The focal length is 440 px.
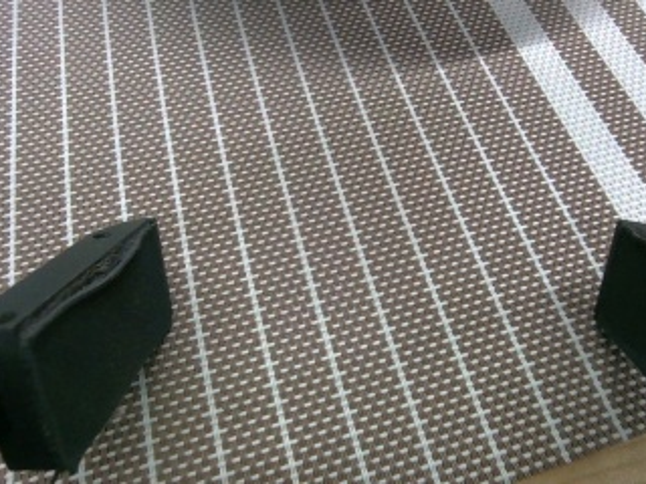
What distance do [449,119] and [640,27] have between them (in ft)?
0.237

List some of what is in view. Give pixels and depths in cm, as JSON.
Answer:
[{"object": "woven placemat", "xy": [372, 232], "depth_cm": 10.2}]

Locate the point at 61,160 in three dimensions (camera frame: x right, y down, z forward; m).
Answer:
(-0.066, -0.021, 0.114)

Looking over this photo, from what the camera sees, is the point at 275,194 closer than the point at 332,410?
No

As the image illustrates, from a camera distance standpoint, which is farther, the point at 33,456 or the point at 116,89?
the point at 116,89

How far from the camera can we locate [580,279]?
3.75 inches

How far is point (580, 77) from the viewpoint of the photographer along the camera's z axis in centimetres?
11.8

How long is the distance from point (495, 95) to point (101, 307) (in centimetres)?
10.7

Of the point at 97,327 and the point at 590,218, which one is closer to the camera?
the point at 97,327

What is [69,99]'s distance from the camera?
12.2cm

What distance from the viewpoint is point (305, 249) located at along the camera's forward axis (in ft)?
0.332

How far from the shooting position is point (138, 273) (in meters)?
0.076

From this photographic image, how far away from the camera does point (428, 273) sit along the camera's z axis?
9.8 cm

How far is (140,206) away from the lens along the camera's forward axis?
0.108 m

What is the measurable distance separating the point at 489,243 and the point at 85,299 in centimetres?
8.1

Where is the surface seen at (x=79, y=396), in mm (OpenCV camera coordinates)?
(-34, 21, 63)

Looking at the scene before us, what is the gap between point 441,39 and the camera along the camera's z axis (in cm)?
12.6
